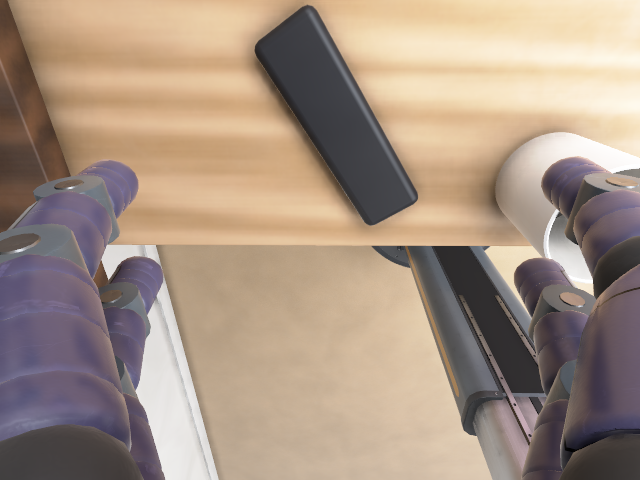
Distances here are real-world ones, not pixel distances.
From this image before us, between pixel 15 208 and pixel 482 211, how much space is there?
1.388ft

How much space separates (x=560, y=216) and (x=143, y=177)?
0.387 metres

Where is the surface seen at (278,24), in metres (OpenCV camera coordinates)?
(-0.031, -0.162, 0.275)

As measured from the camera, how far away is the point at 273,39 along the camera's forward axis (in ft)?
0.868

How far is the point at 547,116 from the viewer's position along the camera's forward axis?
302mm

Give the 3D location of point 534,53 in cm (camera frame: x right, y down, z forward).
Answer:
(16.4, -14.3, 28.0)

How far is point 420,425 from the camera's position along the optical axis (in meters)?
2.380

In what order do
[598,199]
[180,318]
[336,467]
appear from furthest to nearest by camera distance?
1. [336,467]
2. [180,318]
3. [598,199]

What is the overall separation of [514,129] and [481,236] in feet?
0.338

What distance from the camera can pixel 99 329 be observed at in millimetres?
66

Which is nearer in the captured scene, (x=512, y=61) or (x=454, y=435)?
(x=512, y=61)

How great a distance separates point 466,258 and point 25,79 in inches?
43.25

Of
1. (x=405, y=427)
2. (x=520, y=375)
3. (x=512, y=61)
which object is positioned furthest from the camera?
(x=405, y=427)

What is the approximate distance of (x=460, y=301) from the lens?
0.949 m

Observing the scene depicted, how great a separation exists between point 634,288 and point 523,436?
726 millimetres

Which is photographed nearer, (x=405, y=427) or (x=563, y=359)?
(x=563, y=359)

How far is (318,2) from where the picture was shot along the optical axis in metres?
0.267

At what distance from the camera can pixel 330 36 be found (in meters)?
0.267

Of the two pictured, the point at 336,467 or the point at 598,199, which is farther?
the point at 336,467

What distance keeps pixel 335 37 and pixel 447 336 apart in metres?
0.758

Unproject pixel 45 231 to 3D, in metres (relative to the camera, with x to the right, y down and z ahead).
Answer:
(-0.064, -0.002, 0.086)

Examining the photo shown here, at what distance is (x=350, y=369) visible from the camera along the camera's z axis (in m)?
2.142

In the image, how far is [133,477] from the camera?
0.045m
